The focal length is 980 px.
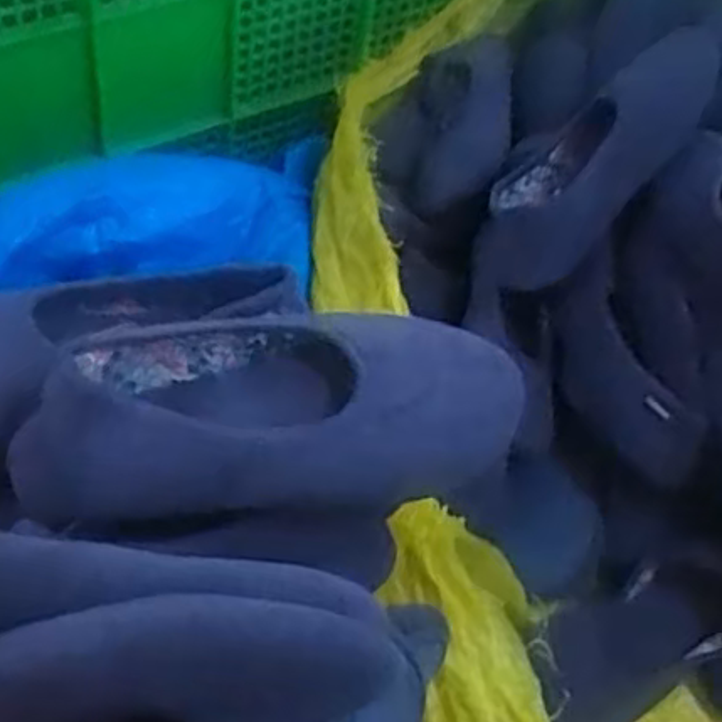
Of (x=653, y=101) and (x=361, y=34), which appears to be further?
(x=361, y=34)

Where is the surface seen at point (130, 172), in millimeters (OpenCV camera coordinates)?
(-191, -156, 807)

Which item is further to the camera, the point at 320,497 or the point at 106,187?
the point at 106,187

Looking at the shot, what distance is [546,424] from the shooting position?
0.877 m

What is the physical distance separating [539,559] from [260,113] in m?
0.550

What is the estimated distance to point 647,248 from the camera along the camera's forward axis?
0.832 meters

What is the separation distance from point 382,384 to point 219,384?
8.4cm

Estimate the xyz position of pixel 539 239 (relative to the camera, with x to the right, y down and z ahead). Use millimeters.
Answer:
(152, -103, 872)

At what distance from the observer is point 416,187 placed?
993 mm

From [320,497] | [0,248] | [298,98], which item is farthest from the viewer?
[298,98]

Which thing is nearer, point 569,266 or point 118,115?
point 569,266

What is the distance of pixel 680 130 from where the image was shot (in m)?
0.850

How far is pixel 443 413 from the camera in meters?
0.500

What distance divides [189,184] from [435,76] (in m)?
0.388

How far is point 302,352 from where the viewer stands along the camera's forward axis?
20.77 inches

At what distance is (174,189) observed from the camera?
80.8 centimetres

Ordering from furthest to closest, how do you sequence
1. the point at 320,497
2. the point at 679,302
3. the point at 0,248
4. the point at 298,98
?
1. the point at 298,98
2. the point at 679,302
3. the point at 0,248
4. the point at 320,497

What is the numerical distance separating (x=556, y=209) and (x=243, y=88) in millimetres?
388

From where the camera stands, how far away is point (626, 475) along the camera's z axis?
852mm

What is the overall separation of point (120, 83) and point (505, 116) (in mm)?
410

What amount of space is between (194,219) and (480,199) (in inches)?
10.58

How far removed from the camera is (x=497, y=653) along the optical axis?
62.0 cm

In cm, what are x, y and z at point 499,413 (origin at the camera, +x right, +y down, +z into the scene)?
(6.9, 2.7, 50.1)
